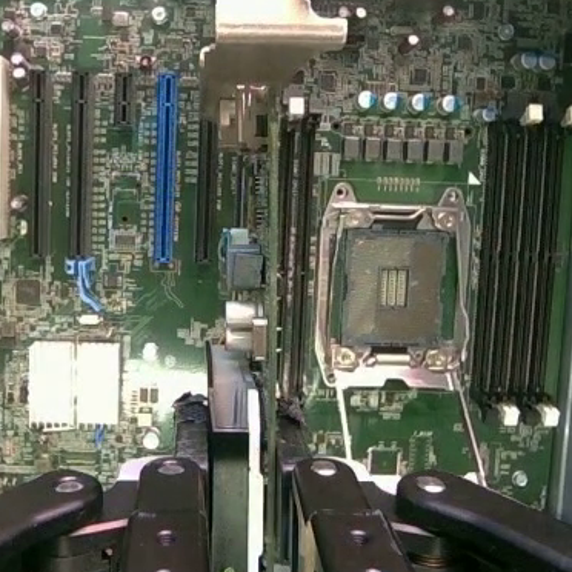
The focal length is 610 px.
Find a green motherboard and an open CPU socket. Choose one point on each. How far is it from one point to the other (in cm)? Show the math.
Green motherboard: at (113, 243), depth ~ 29.9 cm
Open CPU socket: at (391, 282), depth ~ 30.3 cm
Difference in the image plane ~ 14.0 cm
Depth difference = 30.3 - 29.9 = 0.4 cm
Distance = sqrt(difference in the image plane**2 + depth difference**2) = sqrt(14.0**2 + 0.4**2) = 14.0 cm
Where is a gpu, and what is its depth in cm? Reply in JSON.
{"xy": [237, 449], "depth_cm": 12.7}
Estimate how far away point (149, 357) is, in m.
0.303
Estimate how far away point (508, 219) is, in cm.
29.8
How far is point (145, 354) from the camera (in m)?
0.303
